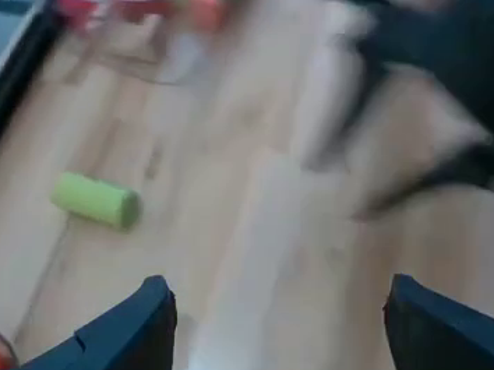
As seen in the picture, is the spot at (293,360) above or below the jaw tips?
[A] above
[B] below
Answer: B
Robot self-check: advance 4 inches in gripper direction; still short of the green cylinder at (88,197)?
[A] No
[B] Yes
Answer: B
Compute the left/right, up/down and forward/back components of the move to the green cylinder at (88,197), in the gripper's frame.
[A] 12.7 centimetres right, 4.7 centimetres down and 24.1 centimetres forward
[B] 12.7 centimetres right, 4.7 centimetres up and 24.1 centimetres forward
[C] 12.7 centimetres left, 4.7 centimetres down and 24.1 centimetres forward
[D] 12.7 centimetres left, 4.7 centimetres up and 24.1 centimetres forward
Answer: C
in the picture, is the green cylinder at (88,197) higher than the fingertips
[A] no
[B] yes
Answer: B
